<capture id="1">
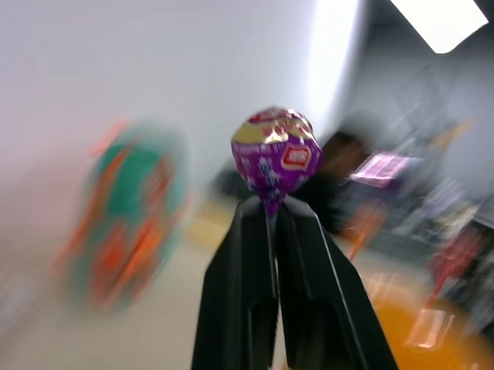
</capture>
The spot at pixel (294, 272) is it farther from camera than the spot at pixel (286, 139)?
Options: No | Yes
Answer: No
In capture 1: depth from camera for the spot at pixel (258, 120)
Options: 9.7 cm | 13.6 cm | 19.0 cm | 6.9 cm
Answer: 9.7 cm
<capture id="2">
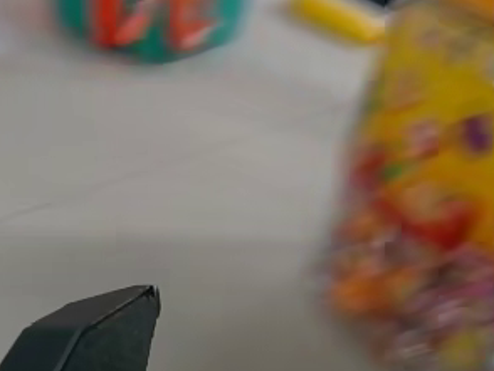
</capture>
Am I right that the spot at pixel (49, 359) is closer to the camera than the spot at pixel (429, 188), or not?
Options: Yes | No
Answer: Yes
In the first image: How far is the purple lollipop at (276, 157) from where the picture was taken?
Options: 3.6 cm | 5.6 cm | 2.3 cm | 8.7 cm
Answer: 8.7 cm
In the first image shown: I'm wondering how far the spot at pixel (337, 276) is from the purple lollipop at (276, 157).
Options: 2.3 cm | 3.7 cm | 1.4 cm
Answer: 3.7 cm
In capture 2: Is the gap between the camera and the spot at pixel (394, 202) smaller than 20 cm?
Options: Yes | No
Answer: No
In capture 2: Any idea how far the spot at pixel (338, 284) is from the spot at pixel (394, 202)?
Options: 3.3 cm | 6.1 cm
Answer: 6.1 cm
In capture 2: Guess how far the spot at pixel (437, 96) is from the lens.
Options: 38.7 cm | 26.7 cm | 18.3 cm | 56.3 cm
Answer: 26.7 cm
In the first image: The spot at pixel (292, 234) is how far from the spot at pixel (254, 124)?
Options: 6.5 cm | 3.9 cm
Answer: 3.9 cm
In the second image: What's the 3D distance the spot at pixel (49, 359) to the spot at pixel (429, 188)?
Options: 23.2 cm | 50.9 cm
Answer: 23.2 cm
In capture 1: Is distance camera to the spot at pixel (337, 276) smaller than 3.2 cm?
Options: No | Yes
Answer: No
